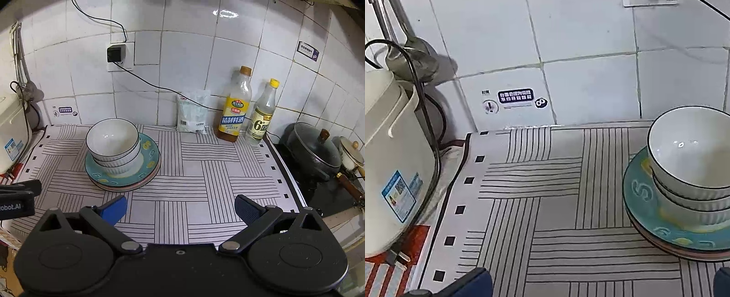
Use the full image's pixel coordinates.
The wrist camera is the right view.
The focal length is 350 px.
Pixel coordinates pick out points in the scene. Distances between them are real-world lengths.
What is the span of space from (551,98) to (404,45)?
0.876 ft

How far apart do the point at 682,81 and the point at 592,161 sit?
199 mm

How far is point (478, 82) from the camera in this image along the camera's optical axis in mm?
576

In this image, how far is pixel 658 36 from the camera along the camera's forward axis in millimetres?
496

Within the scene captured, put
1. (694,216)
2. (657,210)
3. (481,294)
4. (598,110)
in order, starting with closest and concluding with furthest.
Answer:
(481,294), (694,216), (657,210), (598,110)

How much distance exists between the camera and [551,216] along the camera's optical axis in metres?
0.458

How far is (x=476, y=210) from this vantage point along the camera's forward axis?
1.633 ft

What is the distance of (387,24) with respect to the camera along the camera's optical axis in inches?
20.02

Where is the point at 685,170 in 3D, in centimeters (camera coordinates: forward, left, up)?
(34.5, -14.5, -2.1)

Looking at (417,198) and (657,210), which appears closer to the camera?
(657,210)

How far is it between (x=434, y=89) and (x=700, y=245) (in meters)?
0.490

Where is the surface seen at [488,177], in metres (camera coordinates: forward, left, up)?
(0.553, 0.095, -0.045)

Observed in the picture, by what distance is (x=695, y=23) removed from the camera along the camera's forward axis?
0.471 meters

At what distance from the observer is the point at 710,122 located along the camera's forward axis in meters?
0.354

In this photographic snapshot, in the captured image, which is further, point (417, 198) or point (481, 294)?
point (417, 198)

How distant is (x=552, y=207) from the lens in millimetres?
470

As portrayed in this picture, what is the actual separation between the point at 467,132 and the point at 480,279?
537 millimetres
